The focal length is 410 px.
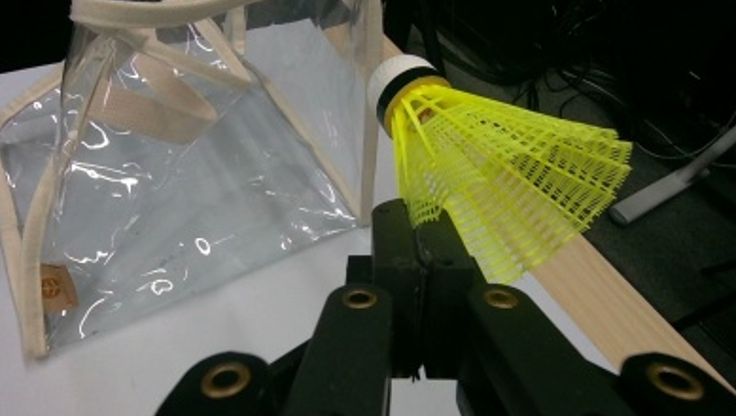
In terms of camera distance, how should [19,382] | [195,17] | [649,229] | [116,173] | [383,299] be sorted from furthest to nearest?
[649,229] → [116,173] → [19,382] → [195,17] → [383,299]

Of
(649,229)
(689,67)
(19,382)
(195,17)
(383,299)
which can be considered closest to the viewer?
(383,299)

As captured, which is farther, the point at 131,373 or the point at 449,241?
the point at 131,373

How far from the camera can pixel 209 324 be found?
287mm

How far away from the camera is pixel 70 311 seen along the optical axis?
0.907 feet

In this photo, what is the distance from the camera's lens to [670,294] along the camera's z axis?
1130 millimetres

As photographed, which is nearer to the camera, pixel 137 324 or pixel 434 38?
pixel 137 324

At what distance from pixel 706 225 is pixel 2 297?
167.5cm

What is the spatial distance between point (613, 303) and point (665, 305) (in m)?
0.97

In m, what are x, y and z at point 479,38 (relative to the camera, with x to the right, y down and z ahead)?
(0.434, -0.657, 1.589)

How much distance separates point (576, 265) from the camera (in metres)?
0.38

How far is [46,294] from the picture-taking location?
0.853 ft

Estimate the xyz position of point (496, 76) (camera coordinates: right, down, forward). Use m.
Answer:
(0.492, -0.503, 1.566)

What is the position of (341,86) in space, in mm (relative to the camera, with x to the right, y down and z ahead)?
(-29, -136, 459)

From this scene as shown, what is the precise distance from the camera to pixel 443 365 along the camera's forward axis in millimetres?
81

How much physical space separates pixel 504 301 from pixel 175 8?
168 millimetres

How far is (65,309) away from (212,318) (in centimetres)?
9.1

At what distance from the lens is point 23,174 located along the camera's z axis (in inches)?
13.06

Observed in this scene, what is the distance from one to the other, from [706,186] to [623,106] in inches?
15.91

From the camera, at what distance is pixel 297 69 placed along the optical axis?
1.512 ft

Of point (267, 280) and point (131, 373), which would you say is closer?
point (131, 373)

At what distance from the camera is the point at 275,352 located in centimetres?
28.2

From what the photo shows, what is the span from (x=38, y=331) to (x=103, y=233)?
0.274 ft
